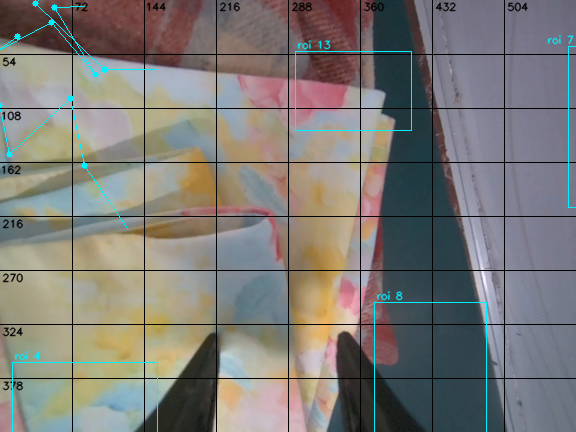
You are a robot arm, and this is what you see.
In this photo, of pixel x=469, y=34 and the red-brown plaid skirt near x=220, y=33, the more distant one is pixel x=469, y=34.
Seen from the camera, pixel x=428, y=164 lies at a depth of 17.1 cm.
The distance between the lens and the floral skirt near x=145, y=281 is 8.4 cm.
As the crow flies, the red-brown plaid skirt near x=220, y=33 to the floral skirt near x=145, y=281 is 9.2 cm.
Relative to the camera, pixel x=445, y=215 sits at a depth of 18.0 cm.
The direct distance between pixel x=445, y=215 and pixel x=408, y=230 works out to 3.0 cm.
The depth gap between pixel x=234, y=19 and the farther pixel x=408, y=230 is 8.3 cm.
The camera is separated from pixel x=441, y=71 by 16.1 cm.
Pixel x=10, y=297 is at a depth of 7.6 cm.
